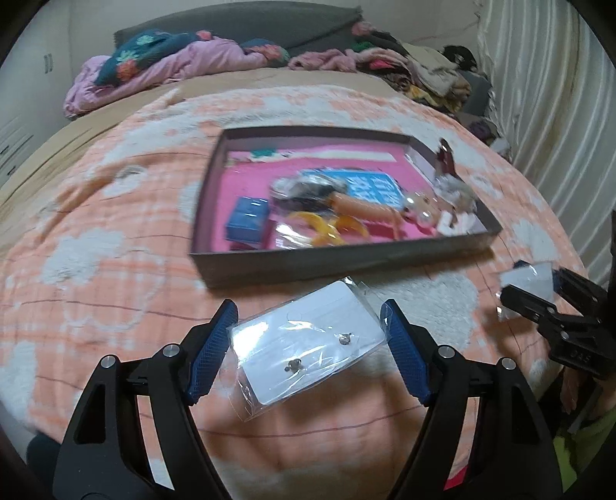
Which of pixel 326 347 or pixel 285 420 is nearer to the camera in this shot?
pixel 326 347

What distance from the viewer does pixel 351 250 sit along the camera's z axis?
0.16m

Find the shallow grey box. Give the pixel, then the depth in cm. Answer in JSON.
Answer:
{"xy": [339, 265], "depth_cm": 17.4}

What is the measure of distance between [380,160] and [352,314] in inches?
11.47

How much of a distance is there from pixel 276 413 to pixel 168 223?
0.20 meters

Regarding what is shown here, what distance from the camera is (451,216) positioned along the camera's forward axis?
0.21 meters

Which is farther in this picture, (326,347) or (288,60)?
(288,60)

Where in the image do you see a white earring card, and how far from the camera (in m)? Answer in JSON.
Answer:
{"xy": [308, 339], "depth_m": 0.096}

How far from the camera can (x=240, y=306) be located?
16.4cm

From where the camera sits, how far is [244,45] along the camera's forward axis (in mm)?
1053

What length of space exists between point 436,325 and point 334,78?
3.838 ft

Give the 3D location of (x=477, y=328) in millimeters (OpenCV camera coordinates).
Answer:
(156, 76, 167)

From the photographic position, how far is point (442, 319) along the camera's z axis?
0.17m

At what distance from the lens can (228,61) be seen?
3.309ft

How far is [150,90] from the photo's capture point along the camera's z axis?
0.88 m

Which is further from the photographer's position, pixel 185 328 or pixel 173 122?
pixel 173 122

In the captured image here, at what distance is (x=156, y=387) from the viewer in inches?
2.03

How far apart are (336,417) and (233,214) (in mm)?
170

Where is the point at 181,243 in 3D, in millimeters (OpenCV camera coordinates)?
(-115, -1, 195)

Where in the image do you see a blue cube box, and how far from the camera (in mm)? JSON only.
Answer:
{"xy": [246, 221], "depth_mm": 181}
